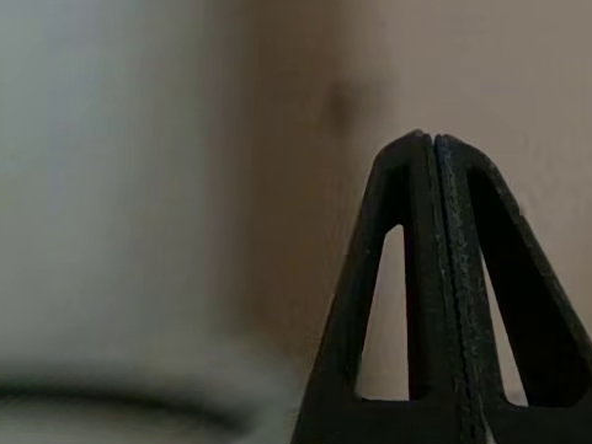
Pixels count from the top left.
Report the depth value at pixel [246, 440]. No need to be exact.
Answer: 53 cm
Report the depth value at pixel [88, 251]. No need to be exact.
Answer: 45 cm
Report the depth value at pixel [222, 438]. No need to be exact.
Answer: 52 cm
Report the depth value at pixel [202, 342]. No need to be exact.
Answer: 50 cm
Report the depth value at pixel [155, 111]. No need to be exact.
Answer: 45 cm
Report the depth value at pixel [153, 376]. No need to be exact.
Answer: 49 cm
